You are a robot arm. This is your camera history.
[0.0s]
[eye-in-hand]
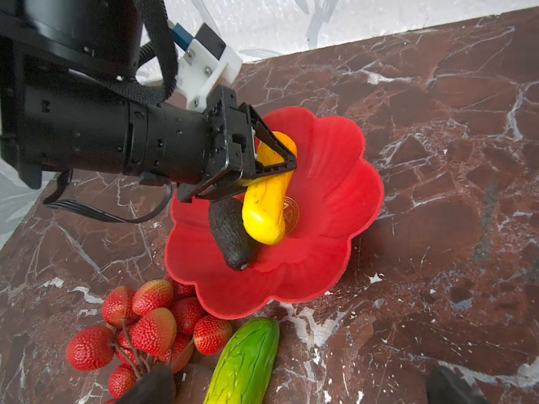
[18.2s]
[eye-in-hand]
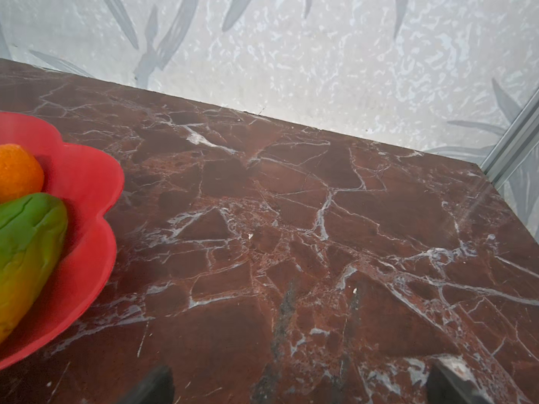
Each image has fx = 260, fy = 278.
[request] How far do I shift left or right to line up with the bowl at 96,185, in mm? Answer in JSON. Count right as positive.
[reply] {"right_mm": -142}
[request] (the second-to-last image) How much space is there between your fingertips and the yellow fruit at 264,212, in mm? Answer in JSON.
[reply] {"estimate_mm": 182}
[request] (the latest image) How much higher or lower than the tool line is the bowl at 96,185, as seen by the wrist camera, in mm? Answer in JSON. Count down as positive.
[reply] {"down_mm": -30}
